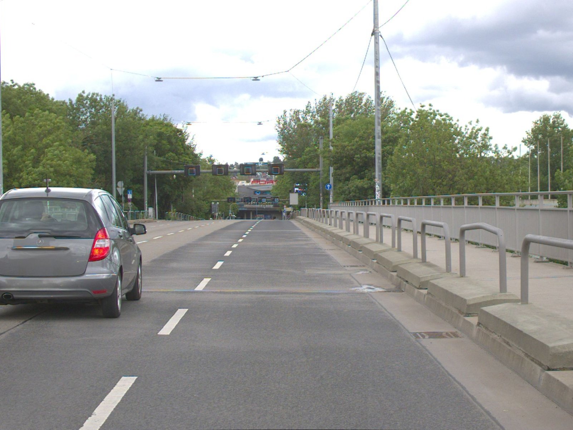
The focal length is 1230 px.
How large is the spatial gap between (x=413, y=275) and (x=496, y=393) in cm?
1041

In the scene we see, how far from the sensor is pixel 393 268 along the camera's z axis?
76.0 ft

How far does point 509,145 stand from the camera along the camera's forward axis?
6503 centimetres

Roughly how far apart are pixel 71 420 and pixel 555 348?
377cm

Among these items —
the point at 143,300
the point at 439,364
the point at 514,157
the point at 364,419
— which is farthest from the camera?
the point at 514,157

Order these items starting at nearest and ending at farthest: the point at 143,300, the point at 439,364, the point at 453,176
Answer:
the point at 439,364 < the point at 143,300 < the point at 453,176

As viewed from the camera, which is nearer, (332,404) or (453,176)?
(332,404)

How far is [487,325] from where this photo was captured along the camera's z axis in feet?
41.2

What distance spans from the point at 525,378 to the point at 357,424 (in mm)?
2463

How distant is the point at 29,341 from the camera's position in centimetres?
1219

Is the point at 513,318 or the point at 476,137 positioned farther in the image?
the point at 476,137

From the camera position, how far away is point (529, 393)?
30.5 feet

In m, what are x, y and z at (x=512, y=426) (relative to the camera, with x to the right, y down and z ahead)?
(1.47, 1.37, 7.99)

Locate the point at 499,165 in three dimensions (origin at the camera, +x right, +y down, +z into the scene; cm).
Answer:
(1091, -253, 6279)

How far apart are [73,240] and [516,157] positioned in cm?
5238

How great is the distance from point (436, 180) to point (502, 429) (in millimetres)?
55058

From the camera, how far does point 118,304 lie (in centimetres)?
1385

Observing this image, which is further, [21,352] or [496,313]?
[496,313]

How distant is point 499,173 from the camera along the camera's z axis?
6110cm

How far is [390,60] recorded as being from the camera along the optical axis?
6395 cm

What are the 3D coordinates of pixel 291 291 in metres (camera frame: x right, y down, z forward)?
(0.08, 1.16, 18.75)

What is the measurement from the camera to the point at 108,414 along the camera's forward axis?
27.3ft

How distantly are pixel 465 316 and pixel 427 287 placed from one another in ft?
12.6
